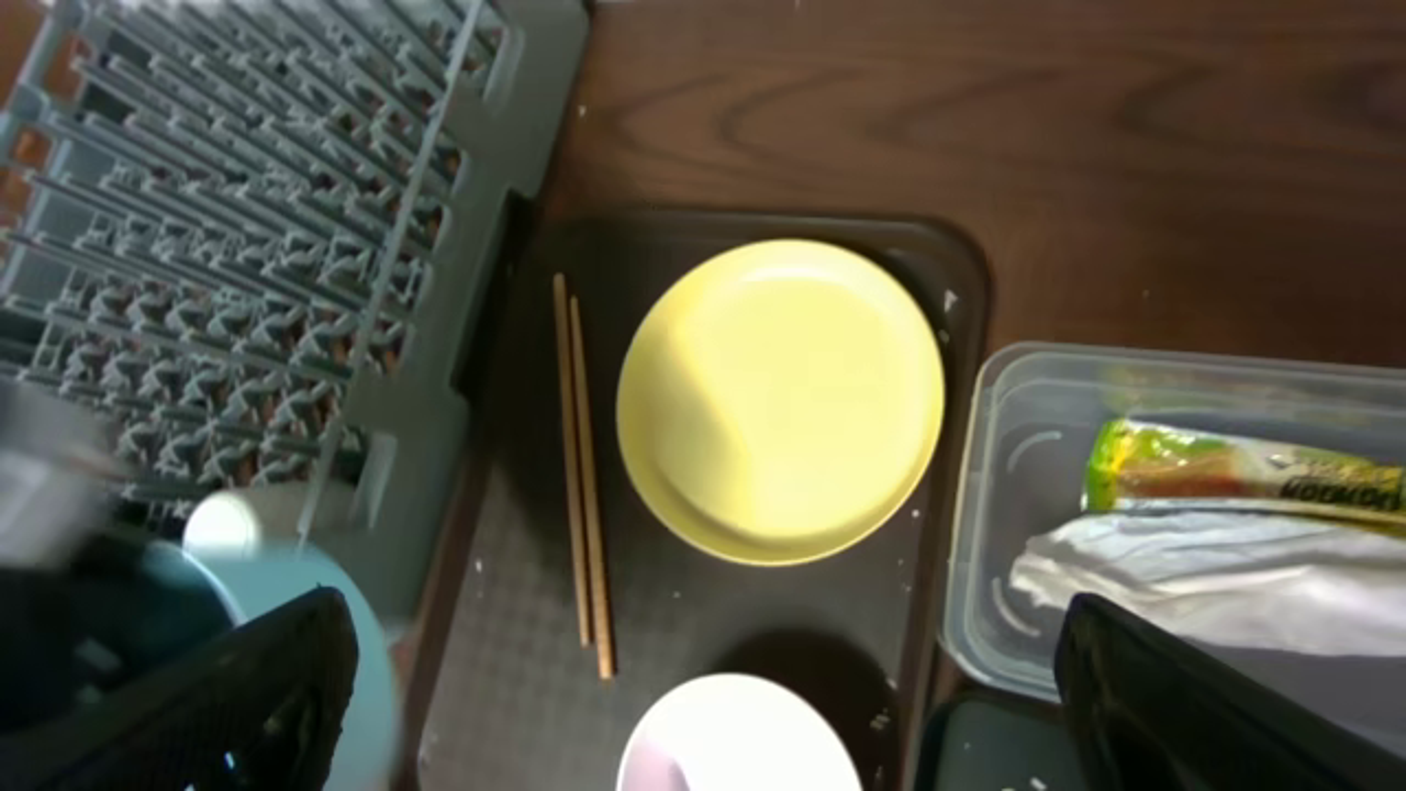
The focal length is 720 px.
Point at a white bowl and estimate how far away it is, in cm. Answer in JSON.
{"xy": [730, 734], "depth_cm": 36.4}
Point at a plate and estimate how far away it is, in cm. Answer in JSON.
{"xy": [778, 405], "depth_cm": 41.4}
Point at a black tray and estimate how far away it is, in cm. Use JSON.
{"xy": [822, 625], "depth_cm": 37.8}
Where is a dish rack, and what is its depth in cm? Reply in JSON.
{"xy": [295, 141], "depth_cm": 57.9}
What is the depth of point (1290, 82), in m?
0.368
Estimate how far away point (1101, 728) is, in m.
0.085
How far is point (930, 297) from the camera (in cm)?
40.3
